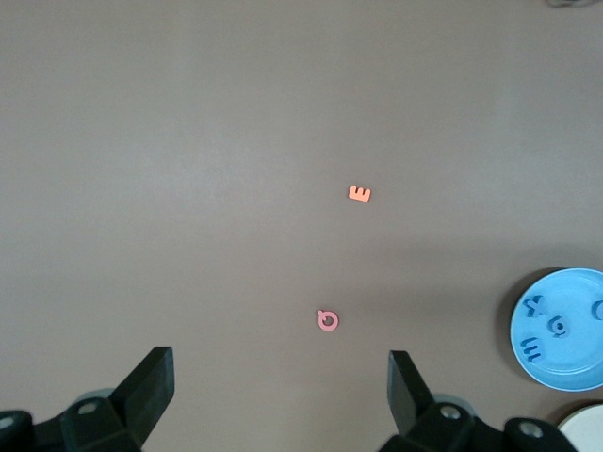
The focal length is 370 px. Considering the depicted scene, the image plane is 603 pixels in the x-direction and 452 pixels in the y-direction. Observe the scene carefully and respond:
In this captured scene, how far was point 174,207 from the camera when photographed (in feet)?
2.003

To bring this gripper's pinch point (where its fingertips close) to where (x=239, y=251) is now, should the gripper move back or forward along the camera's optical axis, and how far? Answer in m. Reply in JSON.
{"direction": "forward", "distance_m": 0.446}

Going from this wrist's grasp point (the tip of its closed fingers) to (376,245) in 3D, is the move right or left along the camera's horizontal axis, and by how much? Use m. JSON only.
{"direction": "right", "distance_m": 0.128}

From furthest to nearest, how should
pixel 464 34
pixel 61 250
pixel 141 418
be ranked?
pixel 61 250
pixel 464 34
pixel 141 418

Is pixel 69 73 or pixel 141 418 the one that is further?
pixel 69 73

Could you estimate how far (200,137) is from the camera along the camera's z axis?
0.601 metres

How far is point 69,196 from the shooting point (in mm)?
618

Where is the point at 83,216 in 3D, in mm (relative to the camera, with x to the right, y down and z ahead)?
(-377, -24, 619)

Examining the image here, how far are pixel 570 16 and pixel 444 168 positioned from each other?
297 millimetres

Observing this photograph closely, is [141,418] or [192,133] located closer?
[141,418]

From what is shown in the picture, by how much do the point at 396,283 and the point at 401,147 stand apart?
222 mm

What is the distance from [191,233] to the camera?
0.612 metres

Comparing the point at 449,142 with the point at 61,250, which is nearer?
the point at 449,142

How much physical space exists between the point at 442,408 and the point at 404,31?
0.606 meters

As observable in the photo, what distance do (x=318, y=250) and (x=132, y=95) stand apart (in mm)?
402

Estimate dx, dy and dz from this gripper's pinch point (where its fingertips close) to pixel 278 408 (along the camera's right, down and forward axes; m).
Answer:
(-0.034, 0.244, 0.460)

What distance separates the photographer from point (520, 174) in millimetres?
581

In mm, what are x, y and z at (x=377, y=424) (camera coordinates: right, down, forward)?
(124, 331, 617)

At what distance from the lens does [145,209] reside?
0.613 m

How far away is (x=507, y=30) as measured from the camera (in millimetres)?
567

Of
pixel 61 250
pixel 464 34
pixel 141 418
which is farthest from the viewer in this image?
pixel 61 250

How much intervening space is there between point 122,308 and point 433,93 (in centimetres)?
62.9

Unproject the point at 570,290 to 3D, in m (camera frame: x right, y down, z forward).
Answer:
(0.429, 0.098, 0.584)

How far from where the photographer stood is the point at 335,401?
2.030 feet

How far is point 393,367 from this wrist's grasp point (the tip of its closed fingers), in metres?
0.051

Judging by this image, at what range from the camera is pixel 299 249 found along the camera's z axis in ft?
1.986

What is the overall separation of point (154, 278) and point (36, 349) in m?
0.255
